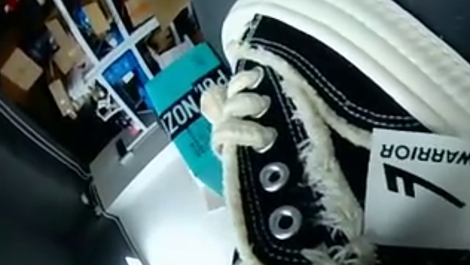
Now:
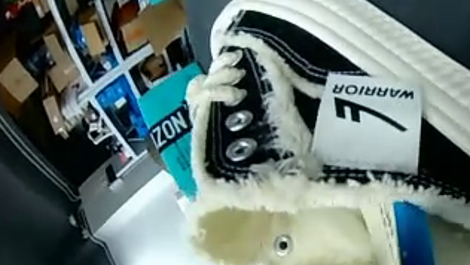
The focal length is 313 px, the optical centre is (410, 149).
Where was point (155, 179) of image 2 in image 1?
[167, 149]
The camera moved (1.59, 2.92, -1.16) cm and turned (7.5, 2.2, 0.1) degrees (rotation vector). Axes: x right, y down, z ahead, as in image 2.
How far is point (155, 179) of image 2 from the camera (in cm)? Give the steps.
Match in image 1: (167, 149)
Lens distortion: too large to triangulate
Depth by eye ≈ 276.8 cm
